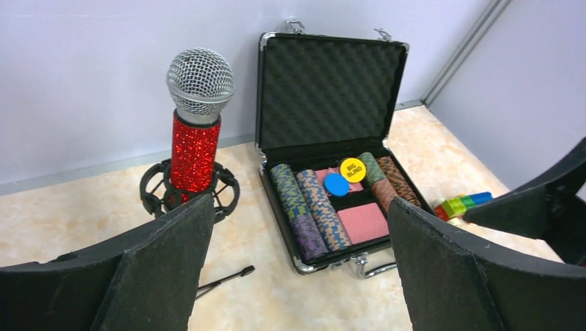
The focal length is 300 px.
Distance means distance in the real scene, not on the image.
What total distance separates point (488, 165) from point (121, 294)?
3.172 ft

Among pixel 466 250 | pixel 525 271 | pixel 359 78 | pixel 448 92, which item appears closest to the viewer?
pixel 525 271

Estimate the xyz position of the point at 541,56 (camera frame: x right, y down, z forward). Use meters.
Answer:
(0.564, -0.252, 0.684)

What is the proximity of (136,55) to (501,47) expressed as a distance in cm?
82.1

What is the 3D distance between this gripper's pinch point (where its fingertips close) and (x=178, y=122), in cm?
14.7

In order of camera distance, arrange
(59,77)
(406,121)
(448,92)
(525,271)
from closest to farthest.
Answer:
(525,271), (59,77), (406,121), (448,92)

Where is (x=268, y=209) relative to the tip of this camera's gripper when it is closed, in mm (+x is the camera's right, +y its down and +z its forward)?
(-51, 58, 369)

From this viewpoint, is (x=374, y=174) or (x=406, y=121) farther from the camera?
(x=406, y=121)

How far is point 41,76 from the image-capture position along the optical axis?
0.362m

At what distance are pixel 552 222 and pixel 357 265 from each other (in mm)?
289

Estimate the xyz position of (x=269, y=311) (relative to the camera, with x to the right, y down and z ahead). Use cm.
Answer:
(-3.9, 20.5, 41.6)

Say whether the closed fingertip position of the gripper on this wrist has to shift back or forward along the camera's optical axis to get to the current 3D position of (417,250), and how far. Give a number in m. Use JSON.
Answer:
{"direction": "back", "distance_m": 0.039}

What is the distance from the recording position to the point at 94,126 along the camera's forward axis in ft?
1.473

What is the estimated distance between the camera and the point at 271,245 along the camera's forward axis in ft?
1.571

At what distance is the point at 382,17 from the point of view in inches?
22.87

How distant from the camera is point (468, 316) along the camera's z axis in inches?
3.04

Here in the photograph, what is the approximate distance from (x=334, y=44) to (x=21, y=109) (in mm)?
456

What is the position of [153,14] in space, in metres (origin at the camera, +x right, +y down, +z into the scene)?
(-0.181, -0.190, 0.372)

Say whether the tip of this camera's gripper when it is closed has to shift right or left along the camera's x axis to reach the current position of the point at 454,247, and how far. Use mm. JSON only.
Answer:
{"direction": "right", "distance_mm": 45}

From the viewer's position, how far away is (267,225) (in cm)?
50.0

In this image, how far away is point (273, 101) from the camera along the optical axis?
50.8 cm

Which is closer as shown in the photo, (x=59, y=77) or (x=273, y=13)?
(x=59, y=77)

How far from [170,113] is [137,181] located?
0.406 feet

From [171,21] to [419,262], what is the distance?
0.418 meters

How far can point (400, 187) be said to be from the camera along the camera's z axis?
58.5 centimetres

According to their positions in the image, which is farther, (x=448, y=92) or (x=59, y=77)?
(x=448, y=92)

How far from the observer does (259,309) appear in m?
0.414
